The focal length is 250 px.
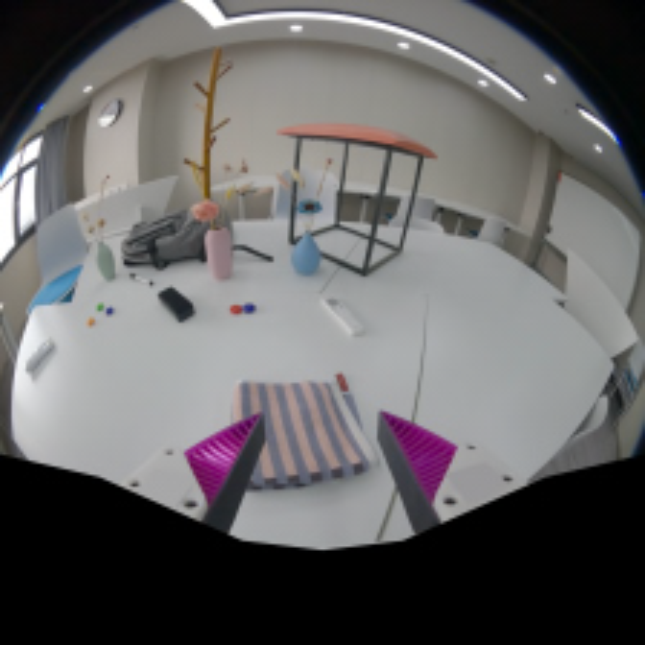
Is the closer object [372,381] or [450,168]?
[372,381]

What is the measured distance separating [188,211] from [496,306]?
1.18 metres

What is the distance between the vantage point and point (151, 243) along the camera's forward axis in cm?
68.6

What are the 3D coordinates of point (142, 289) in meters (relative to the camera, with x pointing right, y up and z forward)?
(-0.561, 0.100, 0.631)

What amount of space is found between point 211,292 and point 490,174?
12.363ft

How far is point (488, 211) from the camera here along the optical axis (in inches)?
112.19

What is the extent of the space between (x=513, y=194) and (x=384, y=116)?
238.3cm

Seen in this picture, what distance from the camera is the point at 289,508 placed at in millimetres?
275

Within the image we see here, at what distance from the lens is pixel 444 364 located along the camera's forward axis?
0.53 metres

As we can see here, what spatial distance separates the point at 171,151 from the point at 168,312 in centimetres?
266.5

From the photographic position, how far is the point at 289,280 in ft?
2.40

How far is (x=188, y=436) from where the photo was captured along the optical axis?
0.34 m

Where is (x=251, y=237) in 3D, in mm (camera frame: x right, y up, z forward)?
(-293, 348, 976)

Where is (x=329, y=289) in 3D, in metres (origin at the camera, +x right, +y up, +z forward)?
(0.019, 0.092, 0.719)

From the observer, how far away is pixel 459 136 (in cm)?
211.5

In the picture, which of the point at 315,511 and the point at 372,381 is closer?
the point at 315,511

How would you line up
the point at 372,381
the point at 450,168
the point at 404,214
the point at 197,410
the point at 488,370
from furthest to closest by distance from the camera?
the point at 450,168 → the point at 404,214 → the point at 488,370 → the point at 372,381 → the point at 197,410

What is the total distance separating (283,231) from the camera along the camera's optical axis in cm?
105.8

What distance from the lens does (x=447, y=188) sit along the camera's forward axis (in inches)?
103.83

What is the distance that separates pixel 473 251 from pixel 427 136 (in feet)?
6.65

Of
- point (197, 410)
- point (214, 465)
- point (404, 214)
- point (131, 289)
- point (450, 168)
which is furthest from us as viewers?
point (450, 168)

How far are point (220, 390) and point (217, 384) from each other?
0.050 feet

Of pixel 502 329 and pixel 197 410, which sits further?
pixel 502 329
